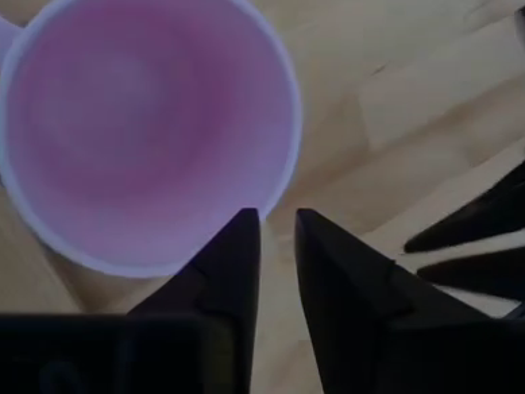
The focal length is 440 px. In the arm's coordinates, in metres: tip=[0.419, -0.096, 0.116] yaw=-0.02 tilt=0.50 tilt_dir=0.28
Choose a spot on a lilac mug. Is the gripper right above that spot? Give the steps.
Lilac mug: pixel (145, 134)
Spot straight below the gripper: (160, 160)
Gap right in the picture: about -0.002 m
Gap up in the picture: about 0.010 m
Picture right, in the arm's axes = (cos(yaw), sin(yaw)) = (cos(-0.02), sin(-0.02)) = (1.000, -0.020)
Picture up, in the arm's axes = (-sin(yaw), cos(yaw)) = (0.020, 1.000)
Move = gap right * picture right + gap up * picture up = -0.002 * (1.000, -0.020) + 0.010 * (0.020, 1.000) = (-0.002, 0.010) m
Target = tip + move = (0.419, -0.096) + (-0.002, 0.010) = (0.417, -0.086) m
Length of the move = sqrt((-0.002)^2 + 0.010^2) = 0.010 m
Lined up (within 0.02 m)? 0.010 < 0.02, so yes
